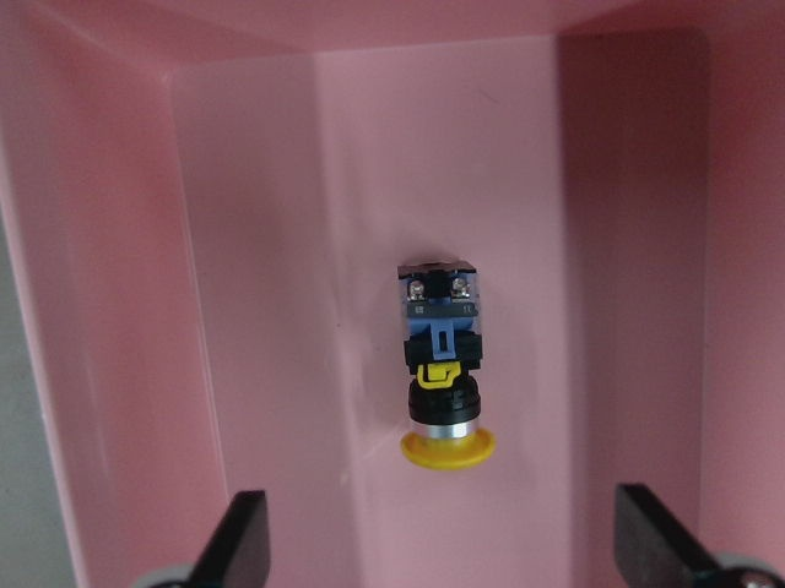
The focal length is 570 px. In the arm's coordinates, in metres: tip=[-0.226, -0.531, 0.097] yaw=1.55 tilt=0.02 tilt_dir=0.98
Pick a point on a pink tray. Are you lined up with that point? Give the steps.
Pink tray: pixel (124, 308)
Going straight down, the gripper lands at: (424, 427)
Error right in the picture ≈ -0.102 m
Error up in the picture ≈ 0.052 m
Picture right, in the arm's axes = (cos(yaw), sin(yaw)) = (cos(1.55), sin(1.55)) = (0.021, 1.000)
Picture up, in the arm's axes = (-sin(yaw), cos(yaw)) = (-1.000, 0.021)
Move = error right * picture right + error up * picture up = -0.102 * (0.021, 1.000) + 0.052 * (-1.000, 0.021) = (-0.054, -0.101) m
New position = tip + move = (-0.226, -0.531) + (-0.054, -0.101) = (-0.280, -0.632) m
Distance to move = sqrt((-0.054)^2 + (-0.101)^2) = 0.115 m
Lined up (within 0.02 m)? 0.115 >= 0.02, so no
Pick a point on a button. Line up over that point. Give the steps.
Button: pixel (448, 374)
Going straight down, the gripper lands at: (424, 427)
Error right in the picture ≈ 0.009 m
Error up in the picture ≈ 0.022 m
Picture right, in the arm's axes = (cos(yaw), sin(yaw)) = (cos(1.55), sin(1.55)) = (0.021, 1.000)
Picture up, in the arm's axes = (-sin(yaw), cos(yaw)) = (-1.000, 0.021)
Move = error right * picture right + error up * picture up = 0.009 * (0.021, 1.000) + 0.022 * (-1.000, 0.021) = (-0.022, 0.009) m
New position = tip + move = (-0.226, -0.531) + (-0.022, 0.009) = (-0.248, -0.522) m
Distance to move = sqrt((-0.022)^2 + 0.009^2) = 0.024 m
Lined up already (within 0.02 m)? 0.024 >= 0.02, so no
